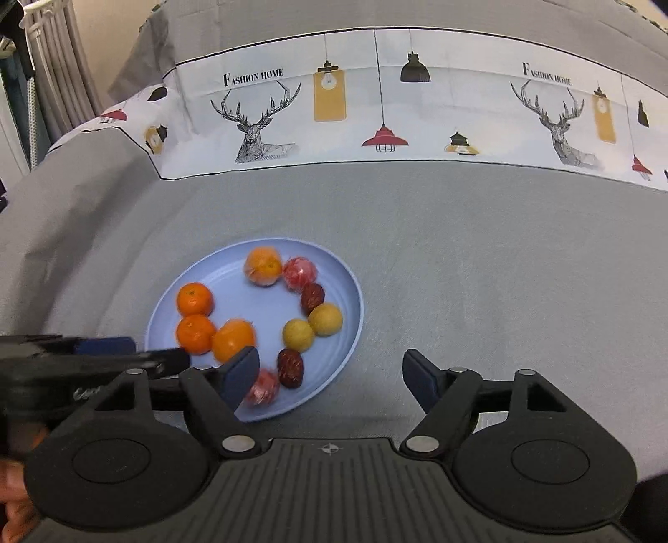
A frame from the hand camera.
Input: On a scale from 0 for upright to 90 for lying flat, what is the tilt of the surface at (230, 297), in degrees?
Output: 88 deg
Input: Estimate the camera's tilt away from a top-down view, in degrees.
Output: 45 deg
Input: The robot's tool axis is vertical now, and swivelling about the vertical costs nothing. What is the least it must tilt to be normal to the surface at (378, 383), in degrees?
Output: 0 deg
